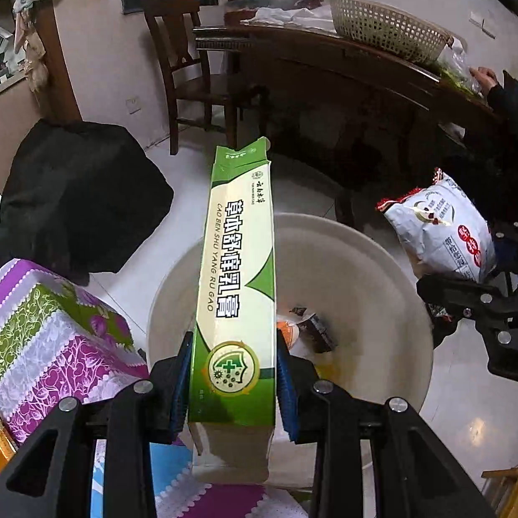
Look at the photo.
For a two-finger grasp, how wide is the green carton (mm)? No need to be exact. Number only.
32

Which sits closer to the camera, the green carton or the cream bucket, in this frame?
green carton

